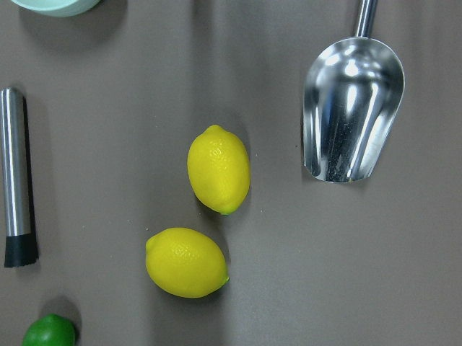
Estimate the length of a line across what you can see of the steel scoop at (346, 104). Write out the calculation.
True span ≈ 14.9 cm
Opposite edges: (319, 179), (372, 38)
Apparent span = √((372 - 319)² + (179 - 38)²) = 151 px
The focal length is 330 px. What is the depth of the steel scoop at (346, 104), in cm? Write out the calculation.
Depth = focal length · true span / apparent span = 330 · 14.9 / 151 = 32.6 cm
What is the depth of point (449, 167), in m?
0.362
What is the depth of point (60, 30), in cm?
39.9
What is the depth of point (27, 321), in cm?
40.1
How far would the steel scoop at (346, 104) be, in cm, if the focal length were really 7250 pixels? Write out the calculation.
Depth = focal length · true span / apparent span = 7250 · 14.9 / 151 = 715.4 cm
